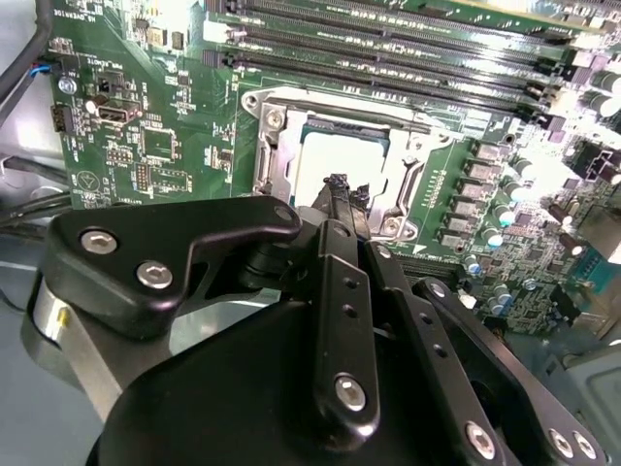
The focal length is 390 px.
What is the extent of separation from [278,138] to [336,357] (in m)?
0.135

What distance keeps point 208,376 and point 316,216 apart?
0.079 meters

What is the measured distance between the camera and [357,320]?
0.263 ft

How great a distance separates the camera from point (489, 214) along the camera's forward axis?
0.208 m

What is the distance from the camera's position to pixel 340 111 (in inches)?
7.07

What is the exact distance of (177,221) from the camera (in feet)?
0.289

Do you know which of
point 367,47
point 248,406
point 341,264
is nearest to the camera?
point 248,406

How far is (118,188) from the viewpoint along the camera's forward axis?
21.0 cm

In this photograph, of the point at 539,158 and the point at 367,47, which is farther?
the point at 539,158

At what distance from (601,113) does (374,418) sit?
0.600ft

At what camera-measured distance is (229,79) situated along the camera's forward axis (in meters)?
0.177

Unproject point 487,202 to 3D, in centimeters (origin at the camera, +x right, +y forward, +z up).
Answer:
(9.5, 20.4, 1.5)

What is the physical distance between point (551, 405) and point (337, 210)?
0.273 ft

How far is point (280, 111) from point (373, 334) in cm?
12.8

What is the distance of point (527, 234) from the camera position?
0.213 m

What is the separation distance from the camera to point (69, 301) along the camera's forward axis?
0.231ft

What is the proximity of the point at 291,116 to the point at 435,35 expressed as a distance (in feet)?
0.231

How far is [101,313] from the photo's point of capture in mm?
69

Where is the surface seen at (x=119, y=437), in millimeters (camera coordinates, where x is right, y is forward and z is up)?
(-25, 50, -27)

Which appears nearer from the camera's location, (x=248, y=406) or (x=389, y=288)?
(x=248, y=406)

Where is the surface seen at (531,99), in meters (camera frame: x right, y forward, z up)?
(0.099, 0.170, 0.059)

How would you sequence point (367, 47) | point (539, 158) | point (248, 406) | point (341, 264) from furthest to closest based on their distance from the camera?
1. point (539, 158)
2. point (367, 47)
3. point (341, 264)
4. point (248, 406)

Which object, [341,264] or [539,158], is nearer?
[341,264]
